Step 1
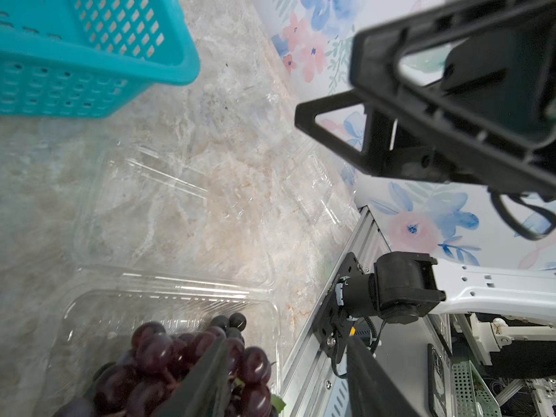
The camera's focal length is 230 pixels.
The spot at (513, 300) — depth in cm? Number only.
27.3
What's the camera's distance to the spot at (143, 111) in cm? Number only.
26.3
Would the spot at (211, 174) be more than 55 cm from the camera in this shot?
no
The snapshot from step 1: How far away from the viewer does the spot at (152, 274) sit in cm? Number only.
21.5
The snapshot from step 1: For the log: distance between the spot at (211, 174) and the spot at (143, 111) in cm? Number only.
9.3
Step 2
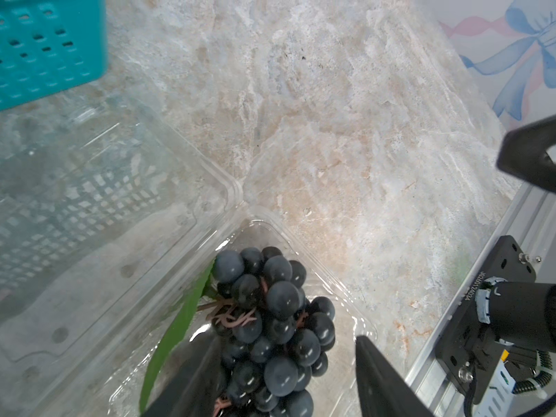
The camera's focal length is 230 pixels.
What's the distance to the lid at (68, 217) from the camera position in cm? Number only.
17.2
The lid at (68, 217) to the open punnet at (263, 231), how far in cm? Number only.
14.2
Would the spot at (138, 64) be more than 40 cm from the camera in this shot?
no
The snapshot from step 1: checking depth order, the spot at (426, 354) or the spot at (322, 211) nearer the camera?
spot at (322, 211)
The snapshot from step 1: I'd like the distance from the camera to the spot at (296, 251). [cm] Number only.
36.8
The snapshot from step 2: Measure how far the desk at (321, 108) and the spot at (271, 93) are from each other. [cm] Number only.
5.8
